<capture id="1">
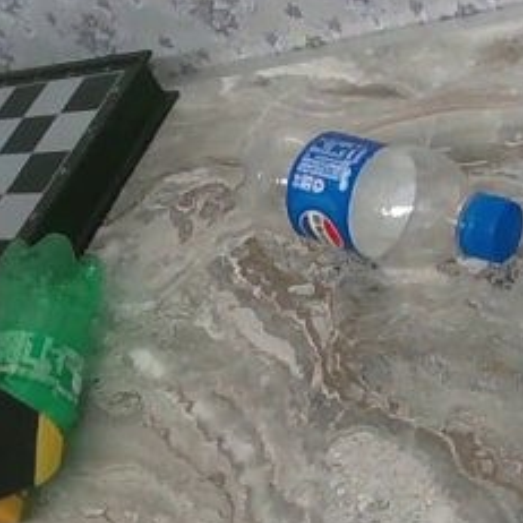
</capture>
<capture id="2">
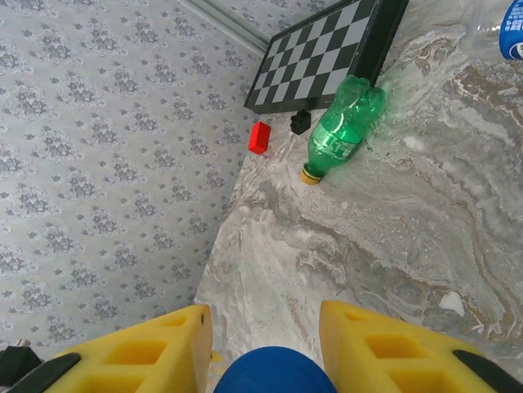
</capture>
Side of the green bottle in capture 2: right.
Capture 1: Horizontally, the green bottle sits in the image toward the left.
